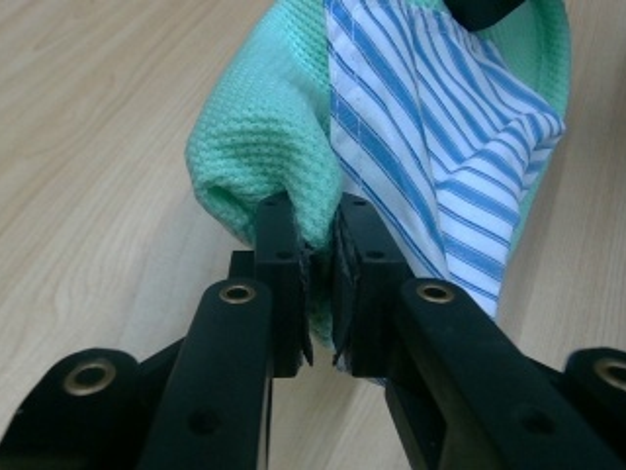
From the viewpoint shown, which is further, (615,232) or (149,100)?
(149,100)

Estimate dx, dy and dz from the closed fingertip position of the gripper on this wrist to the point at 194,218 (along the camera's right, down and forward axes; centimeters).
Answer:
(-6.4, -1.1, 10.7)

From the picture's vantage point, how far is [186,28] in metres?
0.291

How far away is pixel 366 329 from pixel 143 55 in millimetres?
270

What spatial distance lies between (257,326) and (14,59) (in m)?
0.306

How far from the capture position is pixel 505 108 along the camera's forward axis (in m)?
0.144

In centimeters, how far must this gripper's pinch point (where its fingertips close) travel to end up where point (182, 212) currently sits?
13.0

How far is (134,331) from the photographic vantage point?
0.618ft

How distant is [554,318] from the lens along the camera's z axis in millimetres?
208

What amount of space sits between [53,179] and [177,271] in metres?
0.093

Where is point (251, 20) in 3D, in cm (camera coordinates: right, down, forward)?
(-4.4, -15.3, 29.9)

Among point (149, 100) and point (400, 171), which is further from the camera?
point (149, 100)

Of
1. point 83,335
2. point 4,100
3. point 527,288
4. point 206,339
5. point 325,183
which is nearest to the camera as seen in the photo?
point 206,339

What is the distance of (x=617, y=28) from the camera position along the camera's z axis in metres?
0.316

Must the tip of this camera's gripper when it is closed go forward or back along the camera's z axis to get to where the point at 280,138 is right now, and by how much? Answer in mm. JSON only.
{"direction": "back", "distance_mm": 20}

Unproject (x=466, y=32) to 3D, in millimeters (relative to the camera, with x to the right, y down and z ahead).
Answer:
(55, -74, 158)

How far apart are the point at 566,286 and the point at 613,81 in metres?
0.161

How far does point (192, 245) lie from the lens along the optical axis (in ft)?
0.694

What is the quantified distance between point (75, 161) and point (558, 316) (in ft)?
0.866

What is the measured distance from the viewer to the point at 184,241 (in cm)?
21.2

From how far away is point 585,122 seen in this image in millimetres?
270

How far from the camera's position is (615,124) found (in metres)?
0.270

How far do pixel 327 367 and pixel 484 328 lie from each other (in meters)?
0.132

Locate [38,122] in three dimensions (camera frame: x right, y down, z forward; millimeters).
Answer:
(-165, -68, 242)

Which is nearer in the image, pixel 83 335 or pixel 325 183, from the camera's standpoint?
pixel 325 183

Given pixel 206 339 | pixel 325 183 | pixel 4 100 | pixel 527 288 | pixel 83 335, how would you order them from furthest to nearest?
1. pixel 4 100
2. pixel 527 288
3. pixel 83 335
4. pixel 325 183
5. pixel 206 339

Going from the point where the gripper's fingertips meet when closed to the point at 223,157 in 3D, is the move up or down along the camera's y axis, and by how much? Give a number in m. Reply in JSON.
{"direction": "up", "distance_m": 0.020}
